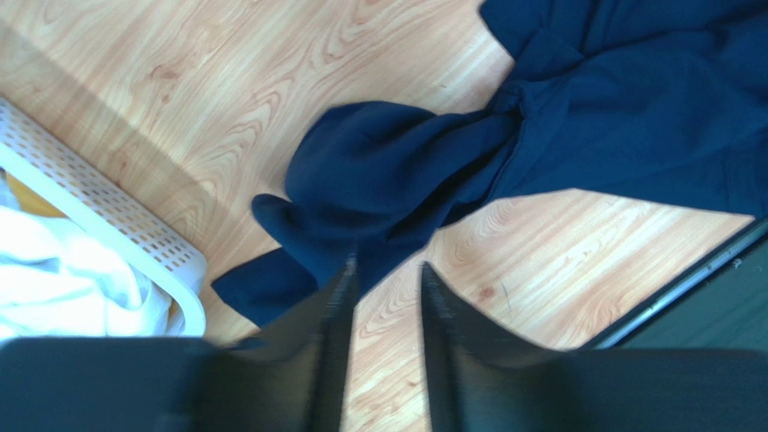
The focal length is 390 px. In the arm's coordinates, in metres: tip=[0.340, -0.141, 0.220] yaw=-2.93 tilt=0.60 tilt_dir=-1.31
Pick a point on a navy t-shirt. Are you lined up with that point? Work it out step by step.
Navy t-shirt: at (397, 171)
Spot straight below the gripper: (396, 185)
Error right in the picture ≈ 0.001 m
Error up in the picture ≈ 0.011 m
Picture right, in the arm's axes = (cos(yaw), sin(yaw)) = (cos(-2.93), sin(-2.93)) = (-0.978, -0.210)
Picture up, in the arm's axes = (-sin(yaw), cos(yaw)) = (0.210, -0.978)
Move = error right × picture right + error up × picture up = 0.001 × (-0.978, -0.210) + 0.011 × (0.210, -0.978) = (0.001, -0.011) m
Goal = tip + move = (0.340, -0.141) + (0.001, -0.011) = (0.341, -0.152) m
Distance to move = √(0.001² + (-0.011)²) = 0.011 m
Lined up (within 0.02 m)? 0.011 < 0.02, so yes
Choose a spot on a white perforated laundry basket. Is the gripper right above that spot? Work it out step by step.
White perforated laundry basket: at (118, 230)
Spot straight below the gripper: (396, 185)
Error right in the picture ≈ -0.186 m
Error up in the picture ≈ -0.020 m
Picture right, in the arm's axes = (cos(yaw), sin(yaw)) = (cos(-2.93), sin(-2.93)) = (-0.978, -0.210)
Picture up, in the arm's axes = (-sin(yaw), cos(yaw)) = (0.210, -0.978)
Move = error right × picture right + error up × picture up = -0.186 × (-0.978, -0.210) + (-0.020) × (0.210, -0.978) = (0.178, 0.059) m
Goal = tip + move = (0.340, -0.141) + (0.178, 0.059) = (0.518, -0.082) m
Distance to move = √(0.178² + 0.059²) = 0.188 m
Lined up (within 0.02 m)? 0.188 ≥ 0.02, so no
